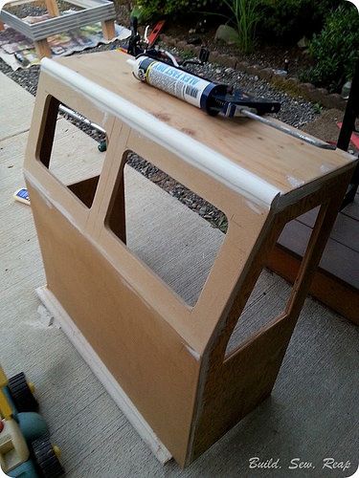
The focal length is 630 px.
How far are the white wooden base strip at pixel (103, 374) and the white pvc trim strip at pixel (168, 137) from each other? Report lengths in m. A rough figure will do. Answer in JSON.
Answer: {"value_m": 0.7}
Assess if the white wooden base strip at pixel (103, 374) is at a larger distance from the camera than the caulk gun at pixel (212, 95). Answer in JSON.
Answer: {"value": true}
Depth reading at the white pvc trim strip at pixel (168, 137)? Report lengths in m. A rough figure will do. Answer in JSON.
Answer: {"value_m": 1.2}
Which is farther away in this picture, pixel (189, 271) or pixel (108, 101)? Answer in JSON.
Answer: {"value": "pixel (189, 271)"}
